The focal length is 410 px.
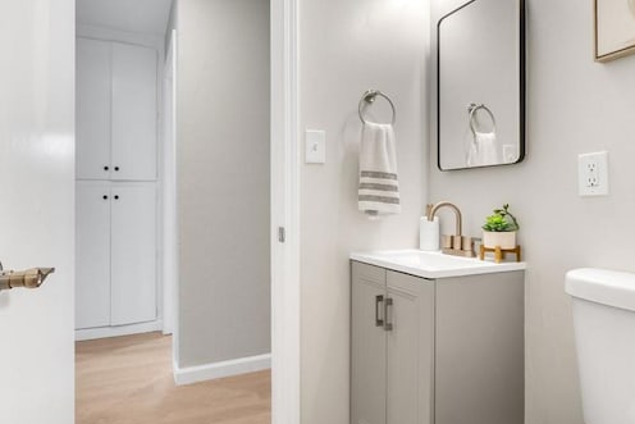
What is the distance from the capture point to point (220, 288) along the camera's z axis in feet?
8.14

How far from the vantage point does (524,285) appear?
1.36m

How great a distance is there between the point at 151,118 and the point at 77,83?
0.55m

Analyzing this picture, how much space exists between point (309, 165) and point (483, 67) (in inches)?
28.5

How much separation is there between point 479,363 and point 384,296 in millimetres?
354

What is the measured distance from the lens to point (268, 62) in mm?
2617

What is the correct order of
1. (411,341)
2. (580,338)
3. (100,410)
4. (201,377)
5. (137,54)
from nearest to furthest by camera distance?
(580,338)
(411,341)
(100,410)
(201,377)
(137,54)

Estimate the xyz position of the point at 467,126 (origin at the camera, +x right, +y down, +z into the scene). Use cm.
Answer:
(58, -33, 157)

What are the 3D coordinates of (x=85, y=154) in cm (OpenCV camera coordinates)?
(-176, -43, 309)

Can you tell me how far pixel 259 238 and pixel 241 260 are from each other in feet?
0.58

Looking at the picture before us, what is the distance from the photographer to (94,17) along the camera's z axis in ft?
9.91

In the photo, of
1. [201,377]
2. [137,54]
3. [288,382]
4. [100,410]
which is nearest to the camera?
[288,382]

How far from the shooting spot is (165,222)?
3.22 metres

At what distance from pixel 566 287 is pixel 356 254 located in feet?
2.36

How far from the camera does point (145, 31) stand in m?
3.27

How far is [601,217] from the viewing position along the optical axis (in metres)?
1.14

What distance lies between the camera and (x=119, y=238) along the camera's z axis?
3184 mm

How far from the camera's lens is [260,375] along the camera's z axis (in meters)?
2.47

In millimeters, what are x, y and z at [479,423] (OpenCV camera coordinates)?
(504, 659, 1233)

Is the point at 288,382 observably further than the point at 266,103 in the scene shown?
No

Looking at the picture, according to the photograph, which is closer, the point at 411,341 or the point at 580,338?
the point at 580,338

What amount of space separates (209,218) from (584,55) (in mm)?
1974
